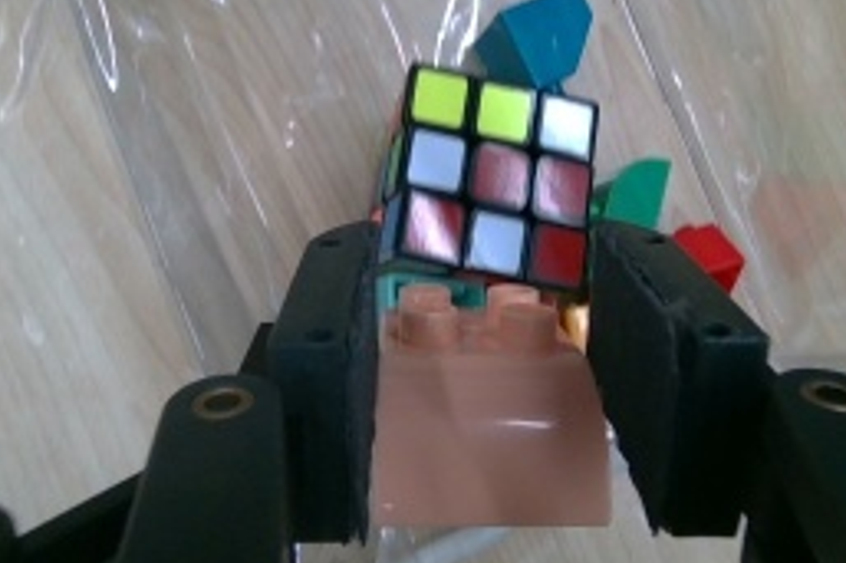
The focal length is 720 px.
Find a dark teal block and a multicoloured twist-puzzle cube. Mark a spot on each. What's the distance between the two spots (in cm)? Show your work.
Dark teal block: pixel (538, 34), depth ≈ 23.4 cm
Multicoloured twist-puzzle cube: pixel (492, 176), depth ≈ 19.6 cm
Difference in the image plane ≈ 5.2 cm
Depth difference = 23.4 − 19.6 = 3.8 cm
Distance = √(difference in the image plane² + depth difference²) = √(5.2² + 3.8²) = 6.4 cm
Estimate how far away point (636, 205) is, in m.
0.235
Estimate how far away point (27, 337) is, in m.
0.218
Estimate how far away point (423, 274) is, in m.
0.194
